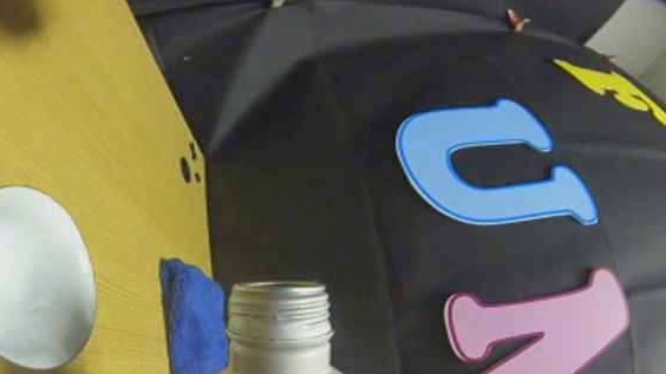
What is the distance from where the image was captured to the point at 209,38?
2.035 feet

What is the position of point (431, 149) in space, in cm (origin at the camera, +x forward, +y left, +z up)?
(61.7, -16.5, 7.8)

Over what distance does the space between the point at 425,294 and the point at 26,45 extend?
591mm

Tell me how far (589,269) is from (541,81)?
0.442 m

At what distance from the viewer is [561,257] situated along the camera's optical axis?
0.546 metres

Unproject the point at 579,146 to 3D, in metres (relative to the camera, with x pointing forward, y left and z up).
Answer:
(0.626, -0.485, 0.128)

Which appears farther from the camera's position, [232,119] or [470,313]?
[232,119]

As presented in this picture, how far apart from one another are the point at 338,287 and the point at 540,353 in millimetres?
353

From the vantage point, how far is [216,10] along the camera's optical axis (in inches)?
24.10

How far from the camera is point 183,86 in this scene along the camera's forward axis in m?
0.640

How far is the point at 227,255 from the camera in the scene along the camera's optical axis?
24.20 inches

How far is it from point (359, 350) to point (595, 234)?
0.485 meters

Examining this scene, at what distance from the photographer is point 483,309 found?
51.4cm

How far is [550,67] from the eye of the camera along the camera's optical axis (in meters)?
0.707

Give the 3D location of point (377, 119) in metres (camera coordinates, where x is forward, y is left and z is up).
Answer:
(0.648, -0.079, 0.137)

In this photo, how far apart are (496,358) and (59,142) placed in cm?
60.8

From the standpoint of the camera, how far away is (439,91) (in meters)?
0.656

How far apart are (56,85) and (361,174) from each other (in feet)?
1.607

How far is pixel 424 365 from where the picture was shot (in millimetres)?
484
